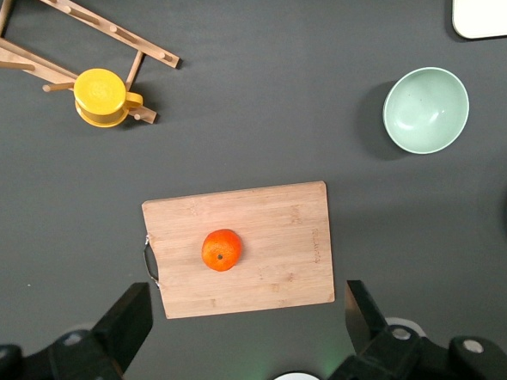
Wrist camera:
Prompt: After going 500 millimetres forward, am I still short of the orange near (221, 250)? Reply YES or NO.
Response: NO.

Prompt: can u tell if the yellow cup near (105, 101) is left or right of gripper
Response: left

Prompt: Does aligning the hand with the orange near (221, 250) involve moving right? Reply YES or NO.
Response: NO.

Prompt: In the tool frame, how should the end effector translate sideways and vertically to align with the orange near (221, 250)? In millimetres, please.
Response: left 72, down 93

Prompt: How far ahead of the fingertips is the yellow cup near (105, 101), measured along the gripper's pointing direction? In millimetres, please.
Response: 312

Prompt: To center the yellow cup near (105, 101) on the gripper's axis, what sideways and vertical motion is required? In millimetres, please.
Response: left 221, up 142

